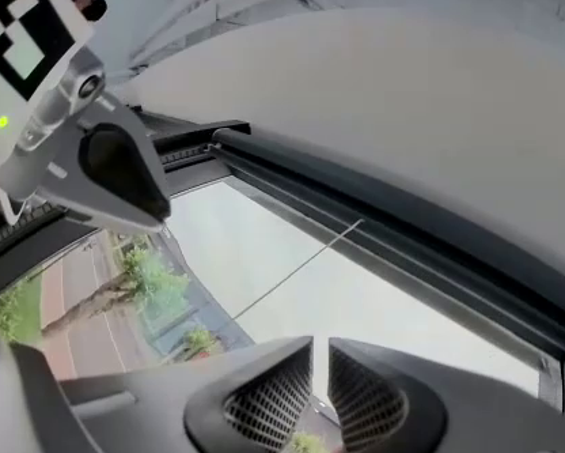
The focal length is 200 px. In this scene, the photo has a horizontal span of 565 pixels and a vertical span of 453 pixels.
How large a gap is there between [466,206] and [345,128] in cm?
23.7

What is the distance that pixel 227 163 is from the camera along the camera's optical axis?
446mm

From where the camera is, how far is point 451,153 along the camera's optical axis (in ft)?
0.715

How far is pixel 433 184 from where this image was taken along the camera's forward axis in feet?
0.841

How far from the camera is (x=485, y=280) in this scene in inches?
6.53

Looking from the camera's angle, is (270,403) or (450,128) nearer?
(270,403)

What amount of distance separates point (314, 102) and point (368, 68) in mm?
122

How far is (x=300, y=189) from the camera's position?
0.336 m

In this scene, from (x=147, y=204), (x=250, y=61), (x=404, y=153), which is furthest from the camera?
(x=250, y=61)

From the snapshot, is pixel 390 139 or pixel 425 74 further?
pixel 390 139

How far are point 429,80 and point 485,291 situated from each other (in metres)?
0.285

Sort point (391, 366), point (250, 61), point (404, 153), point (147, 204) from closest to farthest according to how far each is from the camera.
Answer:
point (391, 366) < point (147, 204) < point (404, 153) < point (250, 61)

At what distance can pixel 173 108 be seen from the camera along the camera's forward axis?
0.874 meters

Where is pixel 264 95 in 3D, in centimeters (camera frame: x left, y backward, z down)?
(5.0, -43.6, -29.9)

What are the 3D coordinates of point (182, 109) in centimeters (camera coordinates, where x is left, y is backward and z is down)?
(43.9, -80.0, -49.4)

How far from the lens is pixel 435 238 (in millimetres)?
212

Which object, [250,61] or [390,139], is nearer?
[390,139]

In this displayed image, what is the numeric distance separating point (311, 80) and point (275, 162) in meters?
0.168

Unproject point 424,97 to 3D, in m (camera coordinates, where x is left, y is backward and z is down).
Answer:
(-0.186, -0.214, -0.183)

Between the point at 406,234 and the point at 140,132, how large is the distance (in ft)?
0.997

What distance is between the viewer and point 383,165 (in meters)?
0.307

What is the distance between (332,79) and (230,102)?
0.343 m

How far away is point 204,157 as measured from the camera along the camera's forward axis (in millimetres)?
439
